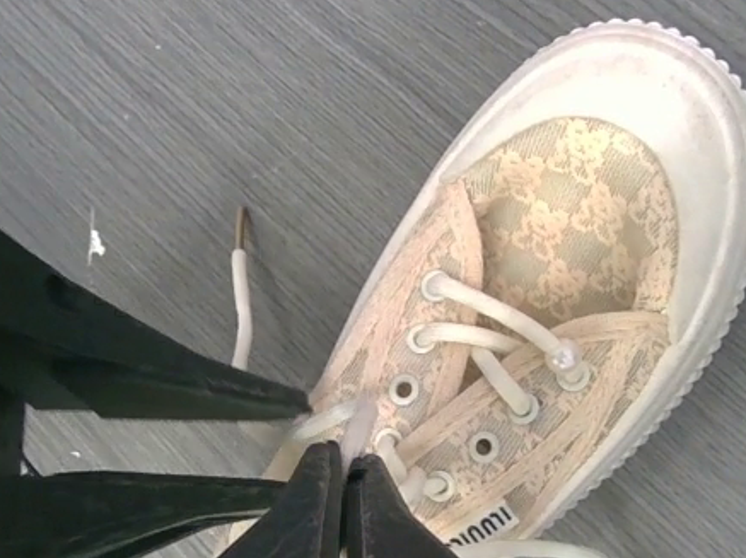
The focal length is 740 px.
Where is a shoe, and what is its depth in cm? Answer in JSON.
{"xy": [608, 164], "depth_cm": 19.1}
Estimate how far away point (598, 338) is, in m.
0.195
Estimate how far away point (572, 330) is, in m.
0.197
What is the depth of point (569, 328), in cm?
19.7
